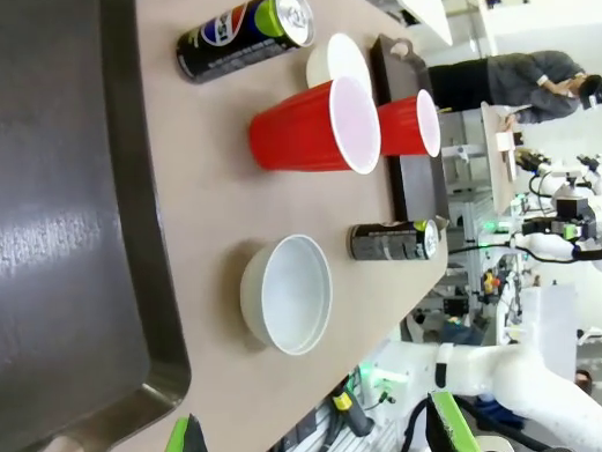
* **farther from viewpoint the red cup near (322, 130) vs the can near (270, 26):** The red cup
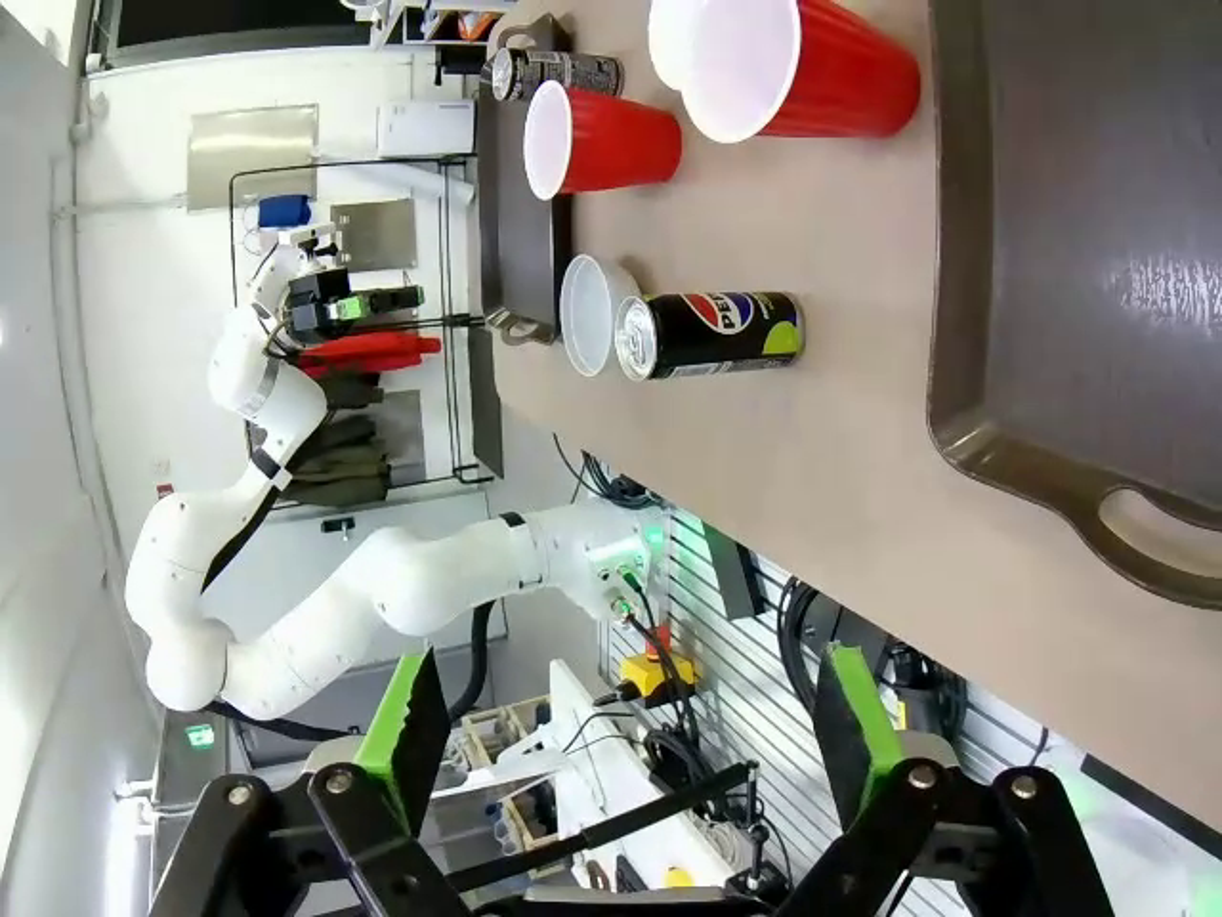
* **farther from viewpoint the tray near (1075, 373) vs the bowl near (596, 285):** The bowl
